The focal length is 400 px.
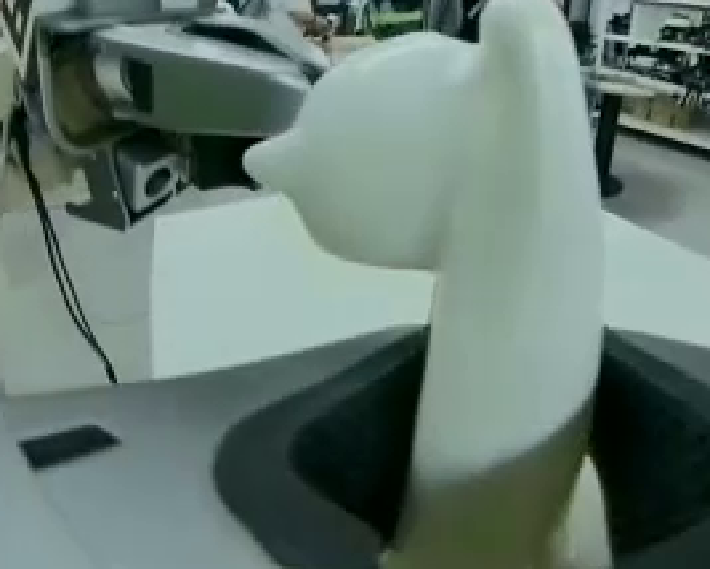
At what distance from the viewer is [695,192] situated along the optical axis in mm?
2063

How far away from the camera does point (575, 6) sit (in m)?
3.346

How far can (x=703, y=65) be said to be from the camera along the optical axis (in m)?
2.166

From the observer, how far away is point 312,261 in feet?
1.812

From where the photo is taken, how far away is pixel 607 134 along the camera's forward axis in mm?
2125

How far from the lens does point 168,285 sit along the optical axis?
524mm

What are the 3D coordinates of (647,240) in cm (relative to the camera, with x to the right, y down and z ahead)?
(43.7, -3.8, 51.4)

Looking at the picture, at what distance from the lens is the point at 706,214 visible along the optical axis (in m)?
1.842

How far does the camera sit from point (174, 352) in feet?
1.443

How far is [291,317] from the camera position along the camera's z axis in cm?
47.7

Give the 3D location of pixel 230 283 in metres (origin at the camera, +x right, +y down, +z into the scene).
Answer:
(-0.150, 0.002, 0.528)

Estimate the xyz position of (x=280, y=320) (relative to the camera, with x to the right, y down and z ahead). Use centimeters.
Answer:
(-7.9, 3.9, 47.5)
